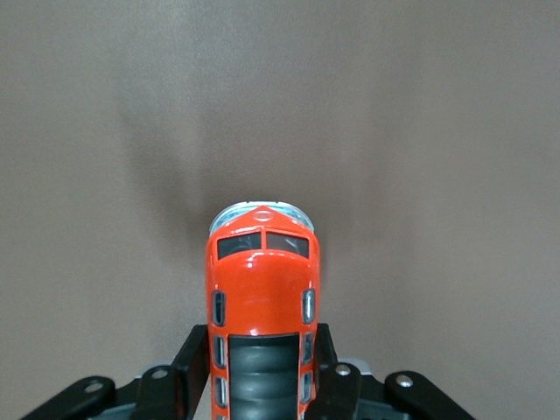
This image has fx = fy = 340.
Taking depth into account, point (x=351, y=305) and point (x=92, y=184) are 0.141 m apart.
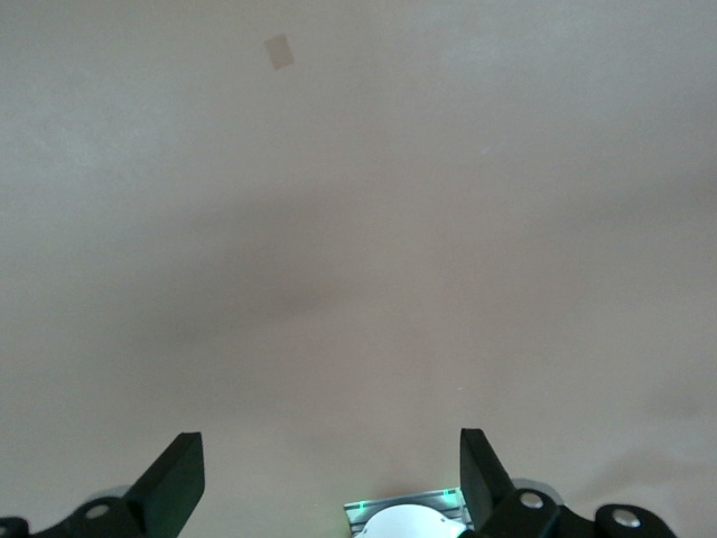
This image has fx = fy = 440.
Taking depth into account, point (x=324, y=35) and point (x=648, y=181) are 0.391 m apart.
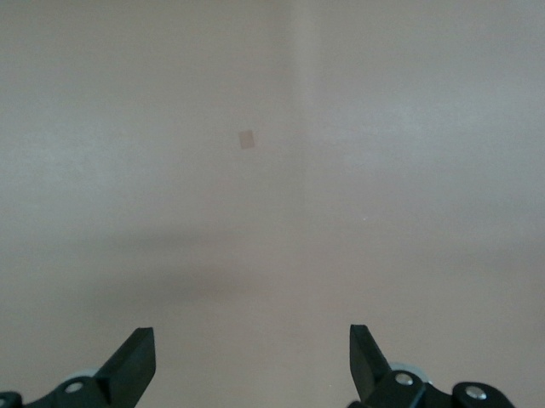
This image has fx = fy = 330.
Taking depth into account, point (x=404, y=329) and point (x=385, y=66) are 0.459 m apart.
